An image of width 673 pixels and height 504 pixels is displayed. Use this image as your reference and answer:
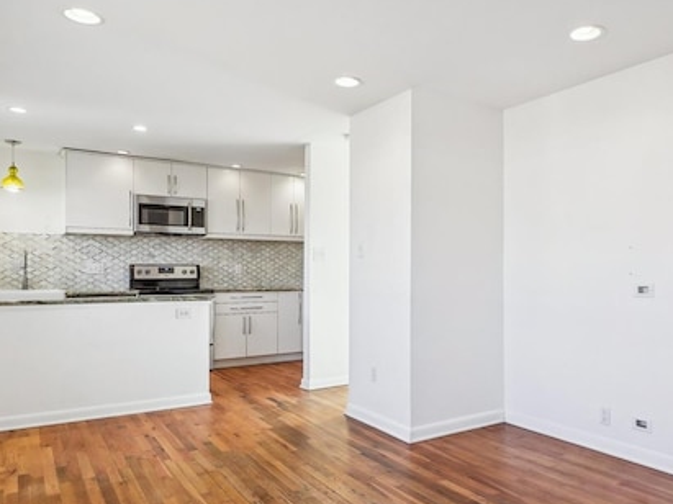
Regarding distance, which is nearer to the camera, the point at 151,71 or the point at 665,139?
the point at 665,139

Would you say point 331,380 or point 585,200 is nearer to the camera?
point 585,200

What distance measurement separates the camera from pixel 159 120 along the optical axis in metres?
4.95

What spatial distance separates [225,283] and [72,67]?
13.0 feet

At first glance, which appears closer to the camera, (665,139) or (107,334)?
(665,139)

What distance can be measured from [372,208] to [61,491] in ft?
8.61

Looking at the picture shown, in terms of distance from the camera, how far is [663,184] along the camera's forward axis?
9.90 feet

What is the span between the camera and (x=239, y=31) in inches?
120

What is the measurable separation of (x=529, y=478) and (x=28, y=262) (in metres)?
5.77

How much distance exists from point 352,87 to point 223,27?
1.08m

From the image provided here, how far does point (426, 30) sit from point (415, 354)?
203 cm

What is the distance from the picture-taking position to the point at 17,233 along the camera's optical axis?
6.40 meters

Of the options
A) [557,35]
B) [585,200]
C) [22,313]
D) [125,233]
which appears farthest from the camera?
[125,233]

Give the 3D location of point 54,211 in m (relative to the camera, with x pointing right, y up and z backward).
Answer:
(-3.07, 0.42, -6.55)

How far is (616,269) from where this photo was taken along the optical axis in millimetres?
3258

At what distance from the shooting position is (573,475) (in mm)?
2922

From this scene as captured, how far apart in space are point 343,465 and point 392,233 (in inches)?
63.9

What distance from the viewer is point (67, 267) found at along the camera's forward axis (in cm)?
663

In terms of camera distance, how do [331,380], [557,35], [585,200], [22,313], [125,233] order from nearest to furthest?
[557,35], [585,200], [22,313], [331,380], [125,233]

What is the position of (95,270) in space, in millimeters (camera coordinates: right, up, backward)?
(-2749, -239, -6750)

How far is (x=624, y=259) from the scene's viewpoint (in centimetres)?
321

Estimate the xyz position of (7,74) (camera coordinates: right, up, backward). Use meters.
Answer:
(-2.12, 1.15, -3.97)

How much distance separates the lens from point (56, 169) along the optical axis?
6587 mm
